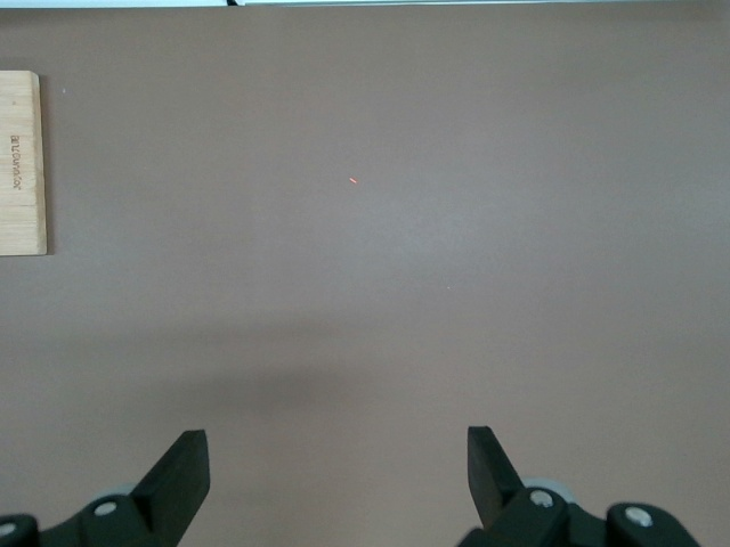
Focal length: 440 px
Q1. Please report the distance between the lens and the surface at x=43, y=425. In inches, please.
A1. ~23.4 in.

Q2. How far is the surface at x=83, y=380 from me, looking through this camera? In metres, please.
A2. ~0.593 m.

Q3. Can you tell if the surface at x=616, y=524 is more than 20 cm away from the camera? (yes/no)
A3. No.

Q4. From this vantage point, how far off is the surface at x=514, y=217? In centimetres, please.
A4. ~60.4 cm.

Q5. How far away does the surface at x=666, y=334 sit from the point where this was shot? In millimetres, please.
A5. ~614 mm.

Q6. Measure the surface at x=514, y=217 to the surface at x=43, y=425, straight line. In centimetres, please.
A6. ~70.1 cm.

